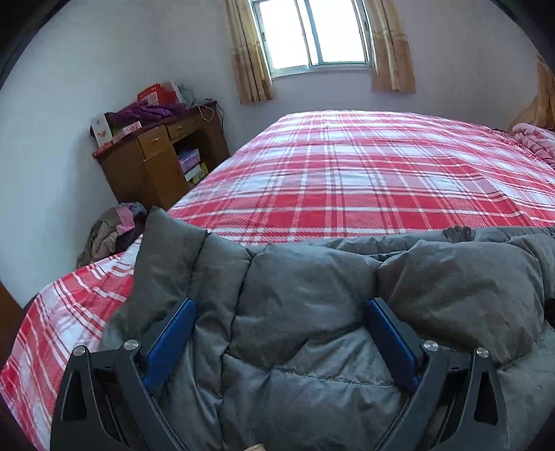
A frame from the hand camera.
What distance is the point at (262, 239) from the camera at? No need to be exact.
Answer: About 24cm
Does the point at (387, 318) appear closer to the camera than the point at (293, 100) in this picture? Write 1 for yes and 0 for no.
Answer: 1
How far does the camera sit from the point at (456, 187)? No need to be exact.
Answer: About 26cm
How far from the camera would you say the point at (389, 210) is? No need to be exact.
Answer: About 24cm
